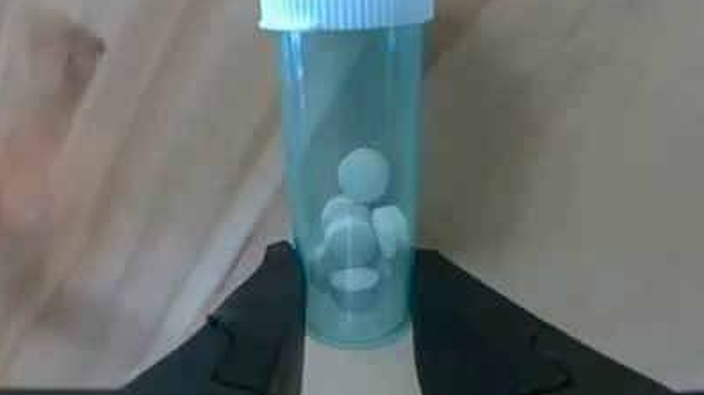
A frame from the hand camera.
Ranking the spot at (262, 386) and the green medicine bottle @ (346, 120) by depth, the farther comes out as the green medicine bottle @ (346, 120).
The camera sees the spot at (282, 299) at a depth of 3.2 inches.
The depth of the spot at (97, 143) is 4.9 inches.
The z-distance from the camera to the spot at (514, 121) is 4.4 inches.
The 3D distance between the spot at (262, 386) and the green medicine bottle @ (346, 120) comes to 1.7 inches.
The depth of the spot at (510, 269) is 4.8 inches.
